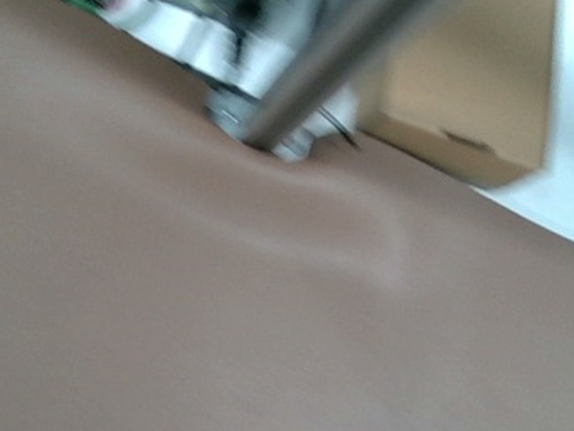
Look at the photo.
Who is nearer to the camera, point [47, 273] or point [510, 270]?
point [47, 273]

Which one is deeper in the image, point [531, 155] or point [110, 310]?
point [531, 155]

Under 1300 mm from the camera, point [239, 288]? True or false?
true

Distance, point [47, 273] to point [285, 327]?
approx. 194 mm

